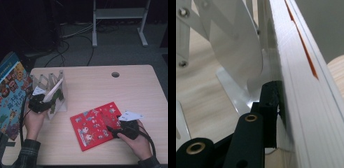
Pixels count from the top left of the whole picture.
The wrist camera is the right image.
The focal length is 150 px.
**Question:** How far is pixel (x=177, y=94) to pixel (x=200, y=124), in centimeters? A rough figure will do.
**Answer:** 6cm.

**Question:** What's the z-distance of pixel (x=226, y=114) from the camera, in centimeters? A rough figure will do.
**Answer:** 19cm.

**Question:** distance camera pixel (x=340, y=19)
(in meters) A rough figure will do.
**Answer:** 0.10m.

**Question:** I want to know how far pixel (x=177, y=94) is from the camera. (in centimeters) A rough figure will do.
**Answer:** 21cm.

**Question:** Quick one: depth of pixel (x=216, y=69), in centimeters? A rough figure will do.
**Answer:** 23cm.

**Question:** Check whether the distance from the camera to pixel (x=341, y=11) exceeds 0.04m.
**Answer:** Yep.

